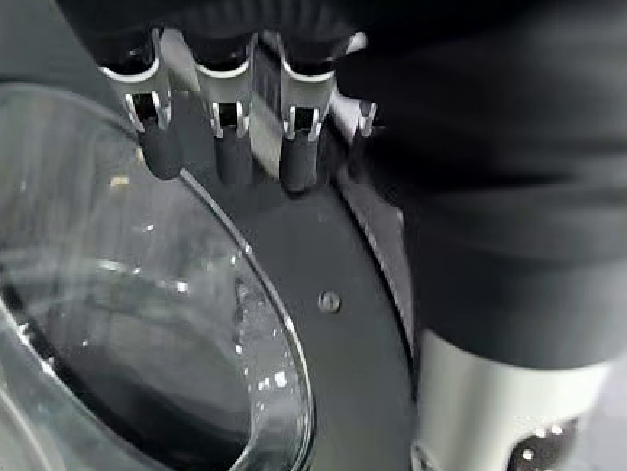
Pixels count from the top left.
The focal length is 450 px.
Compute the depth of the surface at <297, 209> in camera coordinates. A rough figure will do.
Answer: Approx. 19 cm.
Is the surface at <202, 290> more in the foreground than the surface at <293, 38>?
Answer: Nope.
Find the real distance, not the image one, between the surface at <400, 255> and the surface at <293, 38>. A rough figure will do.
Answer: Approx. 10 cm.
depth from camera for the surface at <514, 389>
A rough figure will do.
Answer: Approx. 8 cm.
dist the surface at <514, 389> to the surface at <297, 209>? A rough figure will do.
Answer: Approx. 12 cm.
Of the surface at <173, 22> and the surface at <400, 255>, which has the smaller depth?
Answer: The surface at <173, 22>.
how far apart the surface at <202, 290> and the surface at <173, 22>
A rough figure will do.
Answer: Approx. 17 cm.
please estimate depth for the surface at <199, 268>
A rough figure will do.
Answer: Approx. 23 cm.
